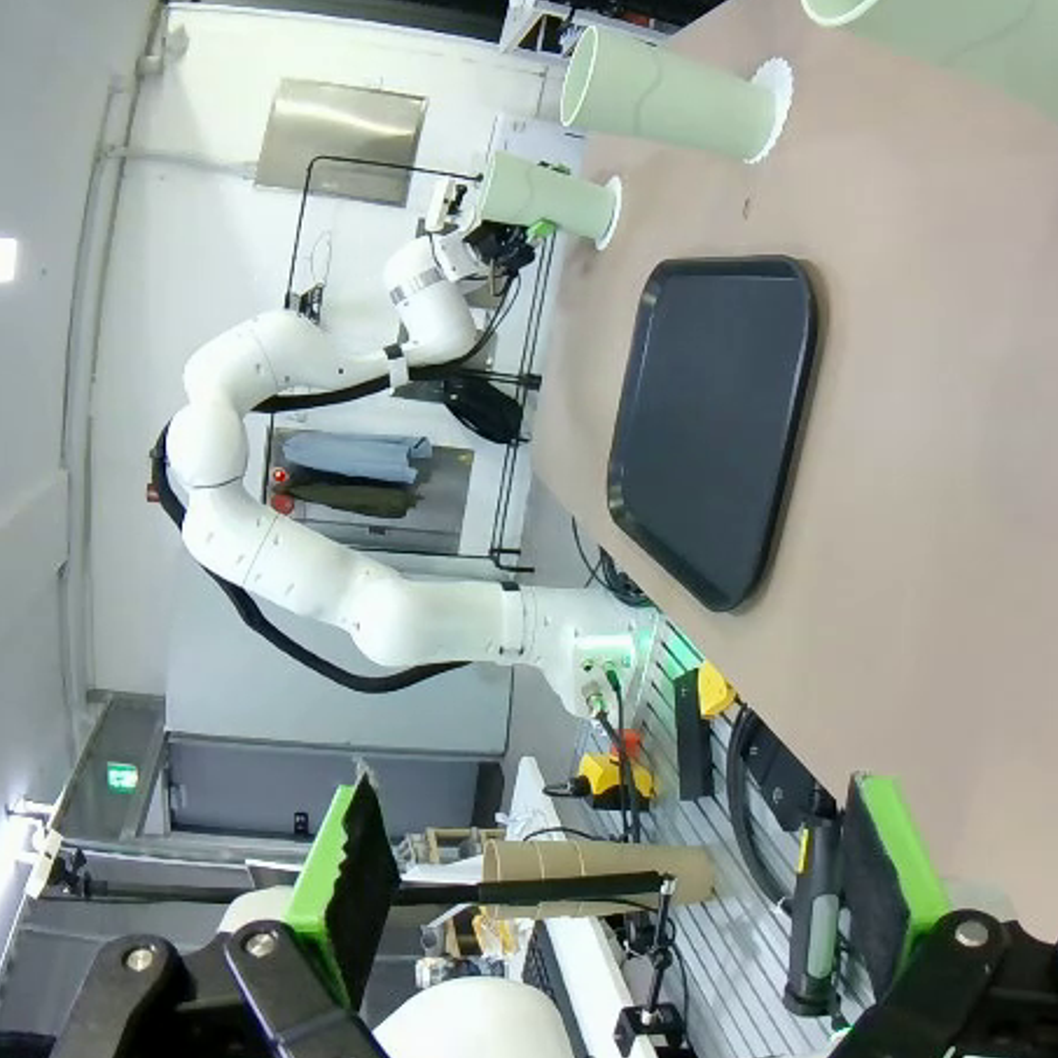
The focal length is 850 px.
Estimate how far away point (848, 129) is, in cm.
50.9
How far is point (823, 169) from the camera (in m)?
0.540
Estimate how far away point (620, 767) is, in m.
1.068
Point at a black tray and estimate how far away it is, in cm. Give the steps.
Pixel: (725, 325)
Edge pixels: (675, 575), (741, 260)
Size in pixels = √((741 − 675)² + (575 − 260)²) = 322 px
Real size ≈ 26.3 cm
Distance = focal length × real size ÷ size in pixels = 850 × 26.3 ÷ 322 = 69.4 cm
